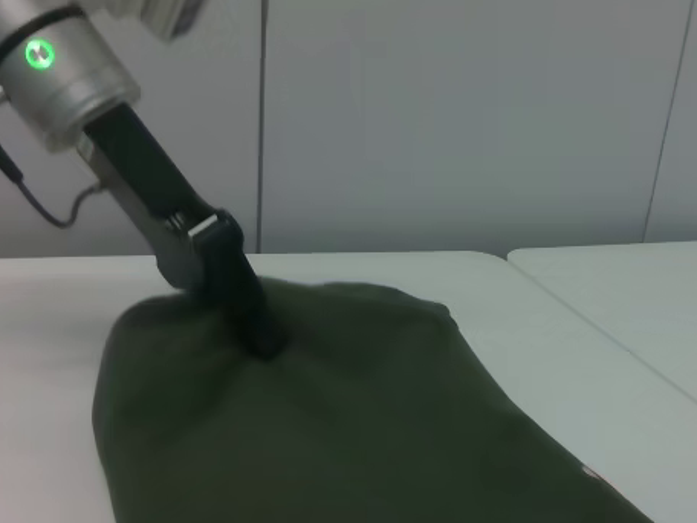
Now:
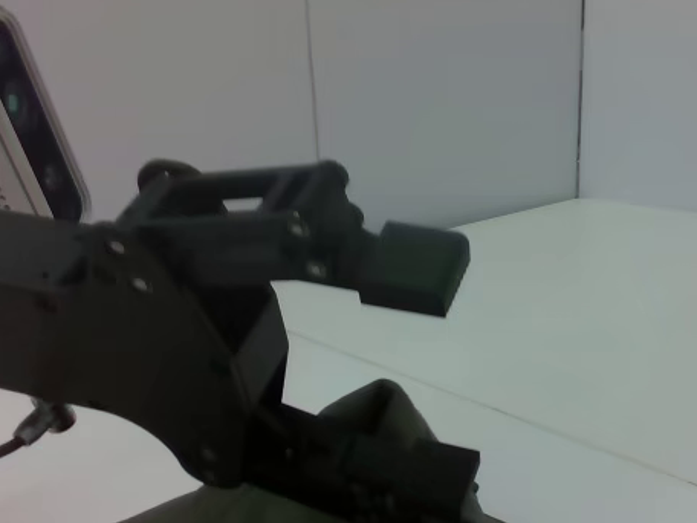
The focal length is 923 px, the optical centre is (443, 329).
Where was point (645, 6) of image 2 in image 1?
out of view
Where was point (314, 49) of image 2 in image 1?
[694, 13]
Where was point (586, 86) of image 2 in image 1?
out of view
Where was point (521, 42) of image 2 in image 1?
out of view
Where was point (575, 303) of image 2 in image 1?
out of view
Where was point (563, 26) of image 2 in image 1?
out of view
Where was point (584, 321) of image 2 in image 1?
out of view
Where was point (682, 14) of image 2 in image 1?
out of view
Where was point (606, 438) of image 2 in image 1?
out of view
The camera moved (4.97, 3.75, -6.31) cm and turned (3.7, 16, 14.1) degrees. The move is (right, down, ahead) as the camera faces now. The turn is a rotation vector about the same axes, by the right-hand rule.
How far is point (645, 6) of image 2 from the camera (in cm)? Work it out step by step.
Match in image 1: out of view, so can't triangulate
Depth ≈ 113.1 cm
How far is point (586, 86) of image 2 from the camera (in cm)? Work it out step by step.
Match in image 1: out of view, so can't triangulate
Depth ≈ 122.4 cm
